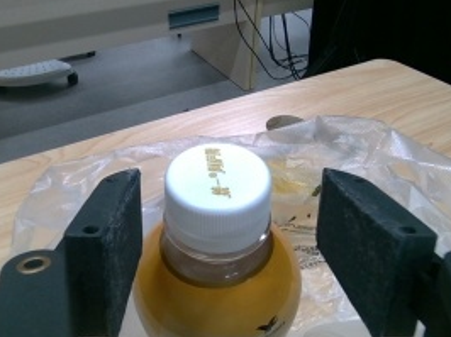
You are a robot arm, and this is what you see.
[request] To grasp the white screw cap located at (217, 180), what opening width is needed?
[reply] around 28 mm
